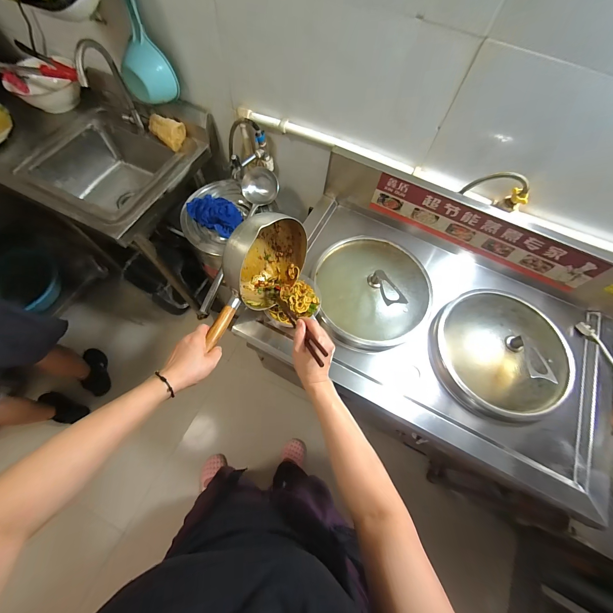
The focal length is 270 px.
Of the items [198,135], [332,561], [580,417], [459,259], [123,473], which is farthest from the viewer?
[459,259]

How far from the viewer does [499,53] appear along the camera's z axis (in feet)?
1.652

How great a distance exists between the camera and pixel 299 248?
62.4 cm

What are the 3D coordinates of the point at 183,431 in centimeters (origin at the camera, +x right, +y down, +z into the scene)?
(-56.4, 57.3, 124.2)

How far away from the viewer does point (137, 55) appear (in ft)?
2.384

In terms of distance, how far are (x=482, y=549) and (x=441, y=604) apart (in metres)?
1.282

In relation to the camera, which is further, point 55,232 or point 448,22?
point 55,232

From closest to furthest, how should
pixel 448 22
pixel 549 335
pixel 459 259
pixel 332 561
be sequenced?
pixel 332 561
pixel 448 22
pixel 549 335
pixel 459 259

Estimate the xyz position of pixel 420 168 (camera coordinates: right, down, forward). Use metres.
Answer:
(0.303, -0.366, 0.717)

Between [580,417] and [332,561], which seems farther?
[580,417]

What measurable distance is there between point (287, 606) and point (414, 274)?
683mm

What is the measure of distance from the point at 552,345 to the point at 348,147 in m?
0.733

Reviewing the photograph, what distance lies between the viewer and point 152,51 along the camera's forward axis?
0.736 meters

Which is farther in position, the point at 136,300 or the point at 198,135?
the point at 136,300

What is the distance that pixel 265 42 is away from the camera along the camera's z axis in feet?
2.185

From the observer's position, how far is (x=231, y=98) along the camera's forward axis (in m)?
0.798

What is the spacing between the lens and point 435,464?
1.179 m

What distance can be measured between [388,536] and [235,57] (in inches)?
40.43

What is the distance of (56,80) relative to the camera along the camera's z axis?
2.987 ft

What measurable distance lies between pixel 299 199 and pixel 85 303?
3.814 feet

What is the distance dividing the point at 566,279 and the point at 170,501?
5.286 feet

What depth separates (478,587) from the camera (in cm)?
108.3

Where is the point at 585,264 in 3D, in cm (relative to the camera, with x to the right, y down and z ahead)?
(68.2, -10.2, 66.0)
